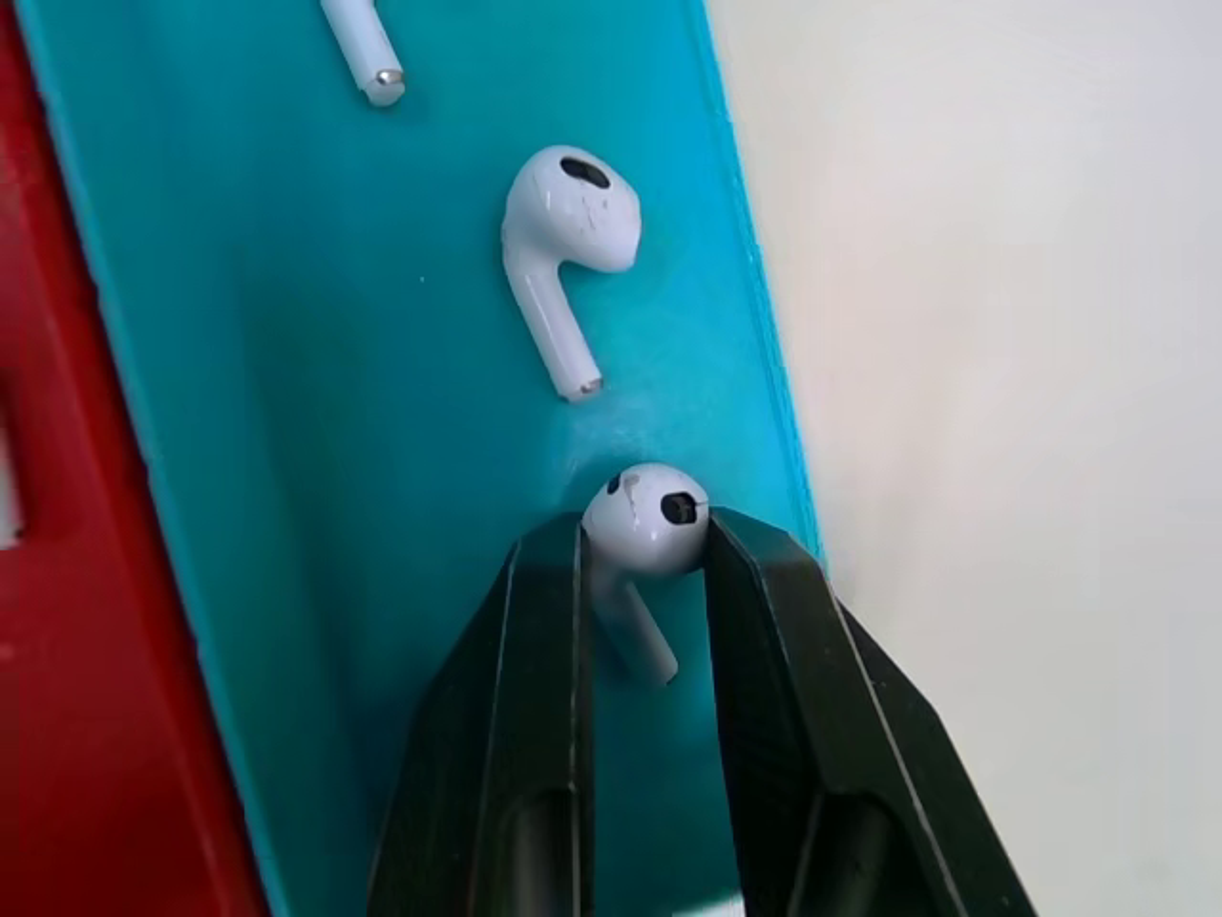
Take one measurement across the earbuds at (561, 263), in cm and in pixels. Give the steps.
Actual size ~ 2.6 cm
Edge pixels: (538, 347), (591, 156)
Apparent size = sqrt((591 - 538)**2 + (347 - 156)**2) = 198 px
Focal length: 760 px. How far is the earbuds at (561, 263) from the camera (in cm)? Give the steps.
Distance = focal length * actual size / apparent size = 760 * 2.6 / 198 = 10.0 cm
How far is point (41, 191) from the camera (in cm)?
7.9
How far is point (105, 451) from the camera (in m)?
0.080
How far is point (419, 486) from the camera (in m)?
0.108
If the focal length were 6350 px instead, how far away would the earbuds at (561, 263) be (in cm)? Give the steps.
Distance = focal length * actual size / apparent size = 6350 * 2.6 / 198 = 83.4 cm
